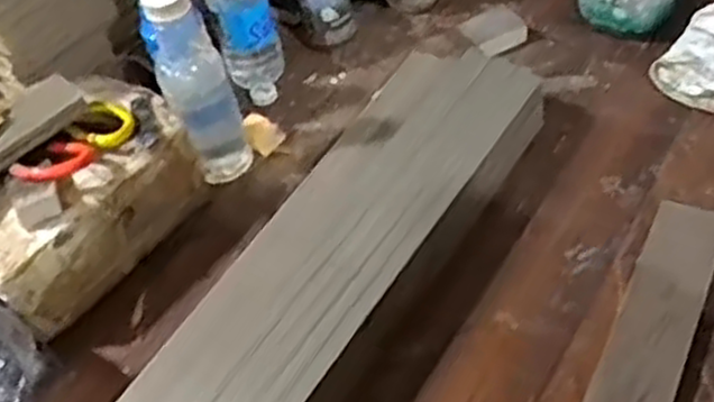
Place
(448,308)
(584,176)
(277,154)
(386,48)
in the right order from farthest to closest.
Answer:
(386,48)
(277,154)
(584,176)
(448,308)

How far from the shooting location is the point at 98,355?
29.48 inches

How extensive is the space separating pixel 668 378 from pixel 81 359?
48.5 cm

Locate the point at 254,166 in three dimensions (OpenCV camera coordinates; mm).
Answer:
(-106, -36, 896)

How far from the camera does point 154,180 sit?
78.1cm

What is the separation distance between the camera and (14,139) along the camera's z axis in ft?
2.542

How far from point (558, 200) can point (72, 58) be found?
756mm

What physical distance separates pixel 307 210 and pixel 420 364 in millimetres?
168

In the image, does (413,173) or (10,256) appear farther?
(413,173)

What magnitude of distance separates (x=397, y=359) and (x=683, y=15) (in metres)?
0.507

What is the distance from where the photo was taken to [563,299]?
2.392 feet

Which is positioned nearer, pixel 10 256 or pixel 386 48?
pixel 10 256

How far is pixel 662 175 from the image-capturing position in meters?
0.783

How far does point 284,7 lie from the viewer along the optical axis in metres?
1.047

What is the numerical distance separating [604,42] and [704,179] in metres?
0.216

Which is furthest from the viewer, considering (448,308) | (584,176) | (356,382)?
(584,176)

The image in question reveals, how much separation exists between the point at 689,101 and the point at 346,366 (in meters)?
0.443

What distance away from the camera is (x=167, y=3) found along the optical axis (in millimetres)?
773

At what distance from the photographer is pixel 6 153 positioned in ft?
2.498

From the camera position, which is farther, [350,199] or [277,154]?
[277,154]

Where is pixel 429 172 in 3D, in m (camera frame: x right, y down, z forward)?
(0.068, -0.027, 0.799)

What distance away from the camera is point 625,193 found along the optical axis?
0.814 m

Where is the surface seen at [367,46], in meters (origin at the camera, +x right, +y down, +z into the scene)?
(0.013, -0.183, 1.017)
